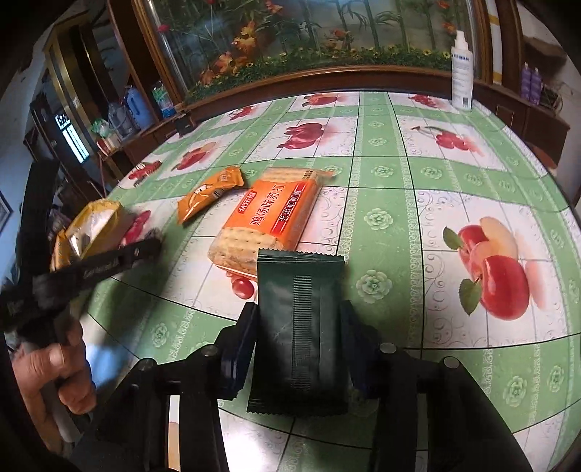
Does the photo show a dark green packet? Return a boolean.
true
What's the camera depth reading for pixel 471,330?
10 cm
